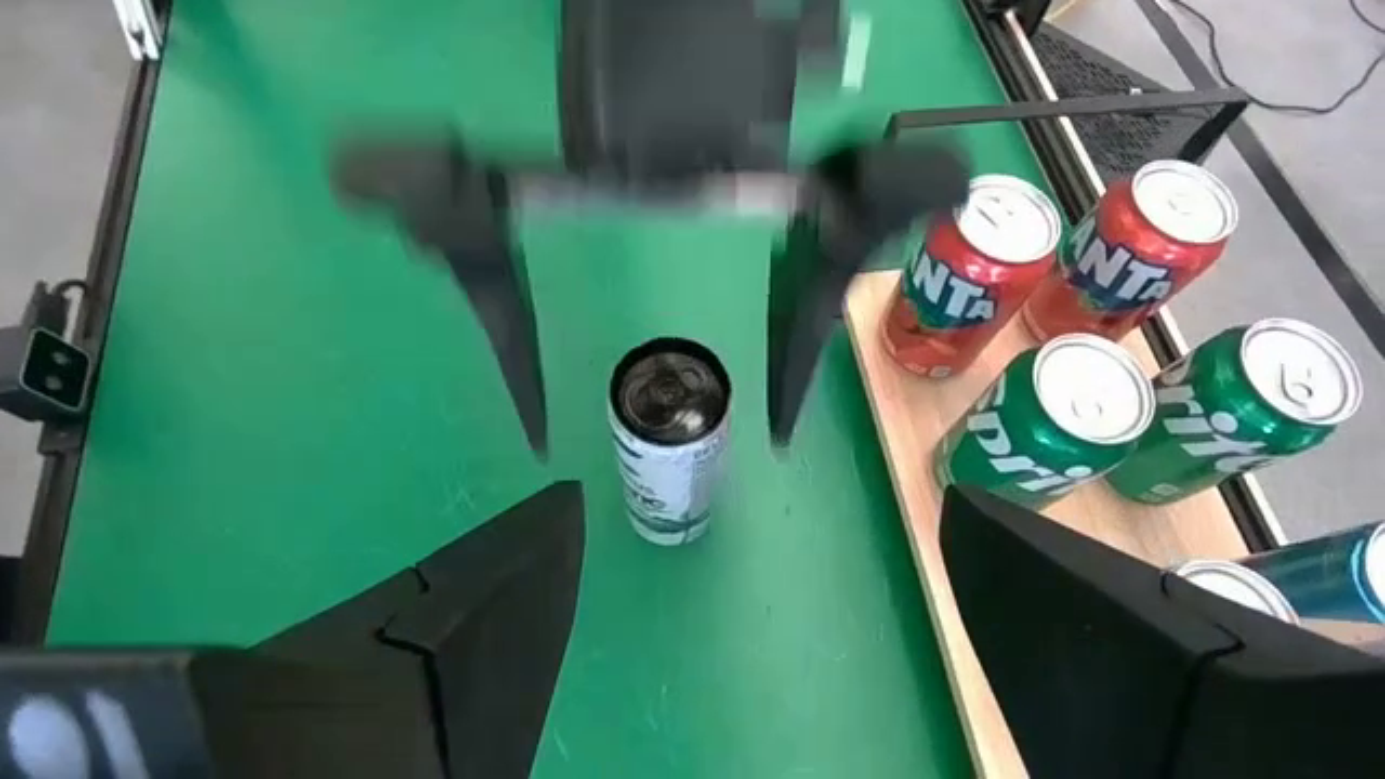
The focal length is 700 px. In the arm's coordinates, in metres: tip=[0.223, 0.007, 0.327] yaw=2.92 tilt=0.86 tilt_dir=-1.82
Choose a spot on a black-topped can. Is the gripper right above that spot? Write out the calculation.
Black-topped can: at (671, 381)
Spot straight below the gripper: (704, 701)
Gap right in the picture ≈ -0.018 m
Gap up in the picture ≈ 0.114 m
Picture right, in the arm's axes = (cos(yaw), sin(yaw)) = (cos(2.92), sin(2.92)) = (-0.976, 0.220)
Picture up, in the arm's axes = (-sin(yaw), cos(yaw)) = (-0.220, -0.976)
Move = gap right · picture right + gap up · picture up = -0.018 · (-0.976, 0.220) + 0.114 · (-0.220, -0.976) = (-0.008, -0.115) m
Goal = tip + move = (0.223, 0.007) + (-0.008, -0.115) = (0.215, -0.108) m
Distance to move = √((-0.008)² + (-0.115)²) = 0.115 m
Lined up (within 0.02 m)? 0.115 ≥ 0.02, so no
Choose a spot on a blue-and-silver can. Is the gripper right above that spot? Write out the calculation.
Blue-and-silver can: at (1325, 572)
Spot straight below the gripper: (704, 701)
Gap right in the picture ≈ 0.250 m
Gap up in the picture ≈ 0.036 m
Picture right, in the arm's axes = (cos(yaw), sin(yaw)) = (cos(2.92), sin(2.92)) = (-0.976, 0.220)
Picture up, in the arm's axes = (-sin(yaw), cos(yaw)) = (-0.220, -0.976)
Move = gap right · picture right + gap up · picture up = 0.250 · (-0.976, 0.220) + 0.036 · (-0.220, -0.976) = (-0.252, 0.020) m
Goal = tip + move = (0.223, 0.007) + (-0.252, 0.020) = (-0.029, 0.027) m
Distance to move = √((-0.252)² + 0.020²) = 0.253 m
Lined up (within 0.02 m)? 0.253 ≥ 0.02, so no
